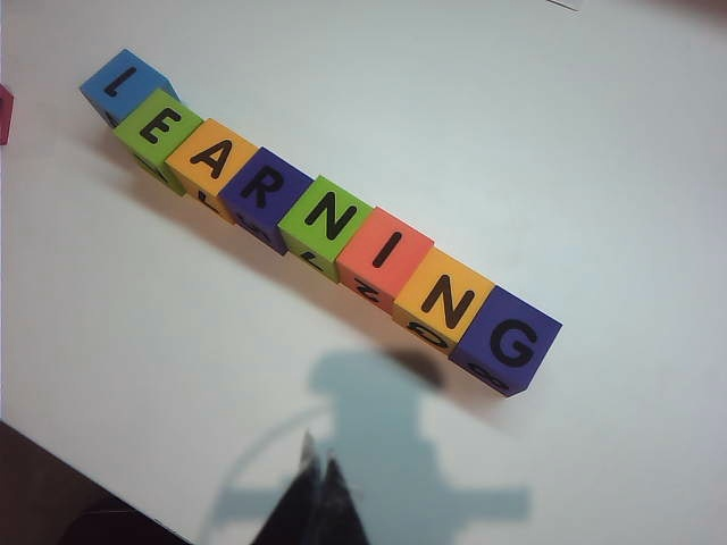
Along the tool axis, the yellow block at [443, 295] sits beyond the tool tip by 22.8 cm.
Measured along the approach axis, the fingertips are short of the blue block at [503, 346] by 20.0 cm.
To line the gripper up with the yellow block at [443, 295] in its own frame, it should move 5.4 cm to the right and 11.5 cm down.
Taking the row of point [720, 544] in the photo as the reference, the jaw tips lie above it.
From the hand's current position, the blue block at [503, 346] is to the right.
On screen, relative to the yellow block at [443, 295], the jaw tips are lower.
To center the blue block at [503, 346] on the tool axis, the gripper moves 9.2 cm to the right and 13.6 cm down.
